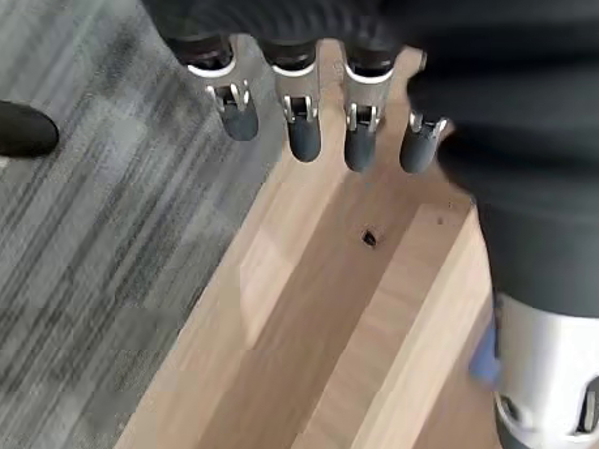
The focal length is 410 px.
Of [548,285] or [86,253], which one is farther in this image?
[86,253]

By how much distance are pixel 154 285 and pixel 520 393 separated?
69.2cm

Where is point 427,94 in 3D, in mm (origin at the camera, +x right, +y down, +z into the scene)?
(19, -19, 62)

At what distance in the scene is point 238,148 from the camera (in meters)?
0.735

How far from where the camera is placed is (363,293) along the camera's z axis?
2.803ft

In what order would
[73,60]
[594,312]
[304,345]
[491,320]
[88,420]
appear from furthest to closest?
[304,345]
[88,420]
[73,60]
[491,320]
[594,312]

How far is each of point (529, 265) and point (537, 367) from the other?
0.021 metres

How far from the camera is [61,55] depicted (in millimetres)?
591

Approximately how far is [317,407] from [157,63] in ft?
2.269

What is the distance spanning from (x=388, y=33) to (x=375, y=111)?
0.094 metres

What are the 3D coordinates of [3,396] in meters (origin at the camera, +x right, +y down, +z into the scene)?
(-0.429, 0.251, 0.611)

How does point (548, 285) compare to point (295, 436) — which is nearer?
point (548, 285)

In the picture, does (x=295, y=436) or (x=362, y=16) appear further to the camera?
(x=295, y=436)

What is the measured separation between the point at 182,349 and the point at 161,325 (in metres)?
0.058

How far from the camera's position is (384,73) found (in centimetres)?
14.2

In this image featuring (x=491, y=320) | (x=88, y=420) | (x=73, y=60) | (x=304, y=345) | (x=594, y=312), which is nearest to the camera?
(x=594, y=312)

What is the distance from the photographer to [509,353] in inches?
2.81

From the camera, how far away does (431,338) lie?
0.405 meters

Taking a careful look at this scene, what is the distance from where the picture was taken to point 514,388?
73mm

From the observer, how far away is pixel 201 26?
0.093 meters

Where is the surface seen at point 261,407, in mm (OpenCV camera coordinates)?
(-74, 356, 771)

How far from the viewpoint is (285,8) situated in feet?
0.260

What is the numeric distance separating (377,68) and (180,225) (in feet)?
2.008
